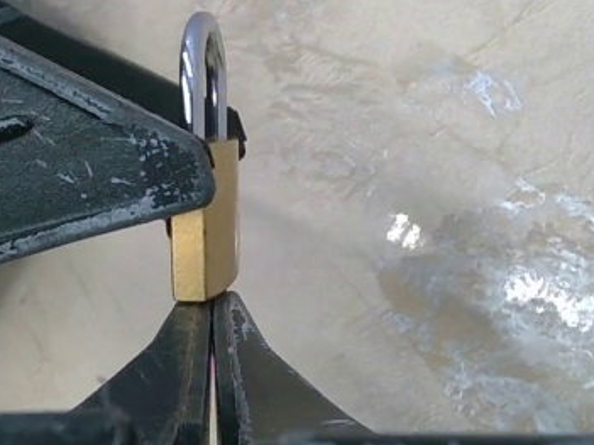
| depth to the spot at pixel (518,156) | 25 cm |
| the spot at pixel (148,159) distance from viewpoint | 12 cm |
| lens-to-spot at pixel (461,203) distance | 25 cm |
